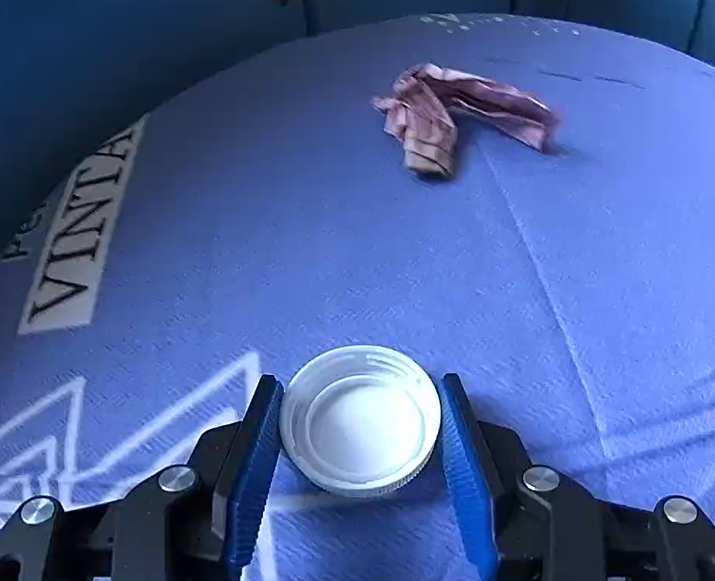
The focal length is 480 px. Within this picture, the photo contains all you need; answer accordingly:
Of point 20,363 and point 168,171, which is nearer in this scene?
point 20,363

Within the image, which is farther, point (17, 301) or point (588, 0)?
point (588, 0)

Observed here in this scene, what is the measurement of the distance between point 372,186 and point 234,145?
7.1 centimetres

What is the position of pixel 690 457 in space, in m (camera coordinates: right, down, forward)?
(0.102, 0.052, 0.113)

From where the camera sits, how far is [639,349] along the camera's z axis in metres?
0.14

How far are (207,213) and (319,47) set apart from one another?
0.485 ft

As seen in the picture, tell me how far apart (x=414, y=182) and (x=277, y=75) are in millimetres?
119

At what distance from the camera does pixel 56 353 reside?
14.8 cm

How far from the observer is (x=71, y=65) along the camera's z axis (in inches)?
8.19

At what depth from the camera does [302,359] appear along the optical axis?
14.4 cm

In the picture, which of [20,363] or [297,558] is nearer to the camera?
[297,558]

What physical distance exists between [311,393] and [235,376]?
0.03 m

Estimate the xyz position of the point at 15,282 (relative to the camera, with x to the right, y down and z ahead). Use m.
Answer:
(-0.149, -0.002, 0.169)

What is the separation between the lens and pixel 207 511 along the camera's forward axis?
0.07 m

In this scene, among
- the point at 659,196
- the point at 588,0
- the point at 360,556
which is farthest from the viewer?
the point at 588,0

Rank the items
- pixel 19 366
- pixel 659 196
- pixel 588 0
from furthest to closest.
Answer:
pixel 588 0, pixel 659 196, pixel 19 366

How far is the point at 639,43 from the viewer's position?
0.889ft

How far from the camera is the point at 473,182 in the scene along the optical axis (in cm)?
18.6

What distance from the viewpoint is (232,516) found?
7.2cm

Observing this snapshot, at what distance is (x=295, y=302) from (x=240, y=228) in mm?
43

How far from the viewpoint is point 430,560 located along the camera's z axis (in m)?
0.11

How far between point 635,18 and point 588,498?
4.675 feet

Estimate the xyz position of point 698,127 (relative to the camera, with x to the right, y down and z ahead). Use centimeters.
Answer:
(19.4, -9.1, 20.9)
